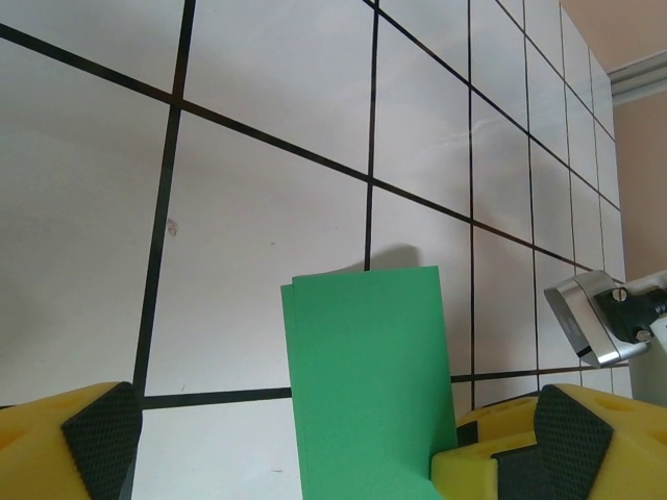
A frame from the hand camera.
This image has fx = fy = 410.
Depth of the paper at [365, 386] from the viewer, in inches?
Approx. 7.2 in.
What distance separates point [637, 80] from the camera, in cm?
Approx. 61.3 cm.
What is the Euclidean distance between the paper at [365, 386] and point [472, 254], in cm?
Approx. 13.0 cm.
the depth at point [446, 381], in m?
Approx. 0.211 m.
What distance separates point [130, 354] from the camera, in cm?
Approx. 12.4 cm.
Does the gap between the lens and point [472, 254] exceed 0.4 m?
Nope.
